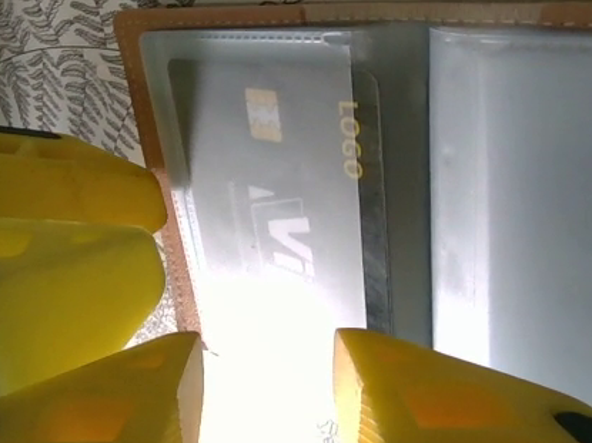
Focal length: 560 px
**Question:** sideways offset the card holder at 572,231 vs gripper
(Unit: inches) Round it.
**Answer:** right by 2 in

**Question:** Would moving the gripper 3.1 in in its pointing direction leave it still before the grey card at 273,174? Reply YES or NO.
**Answer:** NO

**Question:** vertical offset of the card holder at 572,231 from the tool axis in the gripper's frame? (Unit: inches) Round it.
**Answer:** up by 1 in

**Question:** Depth reading at the card holder at 572,231? (Unit: inches) Round it.
**Answer:** 3 in

